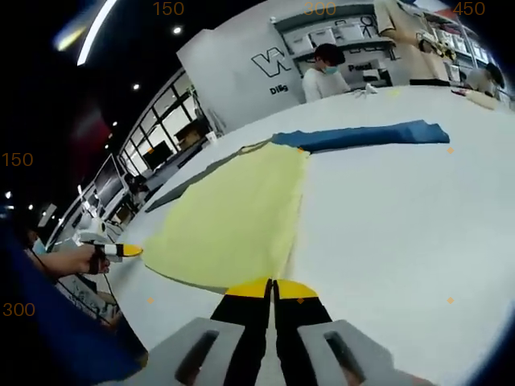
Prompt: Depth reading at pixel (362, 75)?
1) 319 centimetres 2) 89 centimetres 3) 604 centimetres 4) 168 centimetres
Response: 4) 168 centimetres

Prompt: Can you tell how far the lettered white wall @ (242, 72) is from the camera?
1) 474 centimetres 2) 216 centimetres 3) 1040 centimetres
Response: 2) 216 centimetres

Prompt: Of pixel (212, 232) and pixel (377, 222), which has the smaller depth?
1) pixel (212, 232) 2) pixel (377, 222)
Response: 2) pixel (377, 222)

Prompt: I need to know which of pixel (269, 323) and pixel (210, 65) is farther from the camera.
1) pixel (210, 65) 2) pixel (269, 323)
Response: 1) pixel (210, 65)

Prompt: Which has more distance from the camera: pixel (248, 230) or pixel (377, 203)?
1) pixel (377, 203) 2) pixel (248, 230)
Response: 2) pixel (248, 230)

